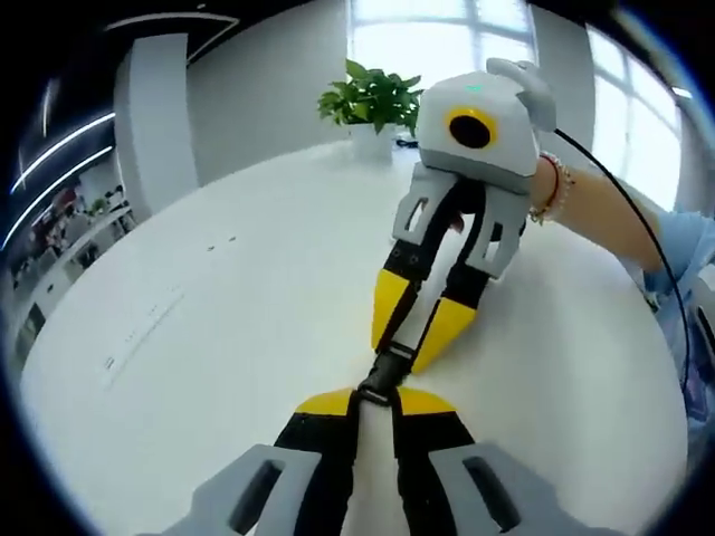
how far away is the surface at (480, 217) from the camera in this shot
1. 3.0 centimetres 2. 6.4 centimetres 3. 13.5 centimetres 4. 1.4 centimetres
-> 3. 13.5 centimetres
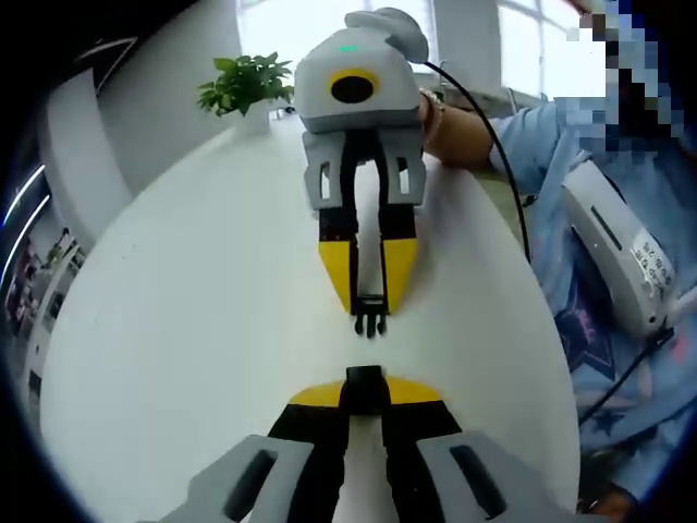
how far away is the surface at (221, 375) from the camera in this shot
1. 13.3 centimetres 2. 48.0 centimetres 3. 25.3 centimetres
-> 1. 13.3 centimetres
